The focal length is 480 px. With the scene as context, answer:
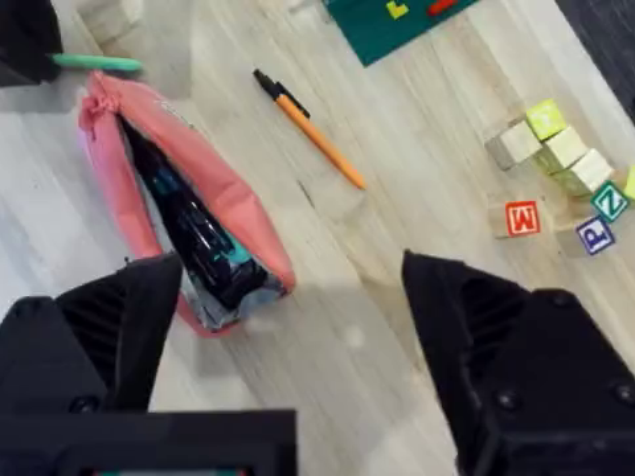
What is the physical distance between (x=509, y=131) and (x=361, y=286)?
19.3 centimetres

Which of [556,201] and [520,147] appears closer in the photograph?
[520,147]

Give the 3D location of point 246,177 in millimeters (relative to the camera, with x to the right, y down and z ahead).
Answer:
(-65, -55, 438)

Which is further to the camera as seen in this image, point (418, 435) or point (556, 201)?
point (556, 201)

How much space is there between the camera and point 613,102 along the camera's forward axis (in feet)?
1.618

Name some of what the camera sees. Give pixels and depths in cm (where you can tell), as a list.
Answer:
- orange pen (319, 139): 44.2 cm
- bag (237, 204): 35.6 cm
- letter blocks (561, 147): 45.1 cm
- green pen (99, 61)

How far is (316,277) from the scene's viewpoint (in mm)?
441

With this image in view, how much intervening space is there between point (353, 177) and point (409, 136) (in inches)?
2.71

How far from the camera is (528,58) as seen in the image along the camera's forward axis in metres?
0.484

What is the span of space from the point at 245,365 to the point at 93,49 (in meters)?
0.316

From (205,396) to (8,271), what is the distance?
20.2cm

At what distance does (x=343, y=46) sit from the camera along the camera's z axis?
458mm

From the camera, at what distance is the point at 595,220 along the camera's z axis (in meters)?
0.451

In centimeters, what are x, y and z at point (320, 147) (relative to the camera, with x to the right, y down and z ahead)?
(0.3, -8.4, 44.5)

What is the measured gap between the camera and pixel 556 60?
488 mm

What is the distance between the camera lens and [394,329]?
44.9 centimetres

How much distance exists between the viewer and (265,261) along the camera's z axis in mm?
358

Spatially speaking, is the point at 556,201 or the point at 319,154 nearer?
the point at 319,154
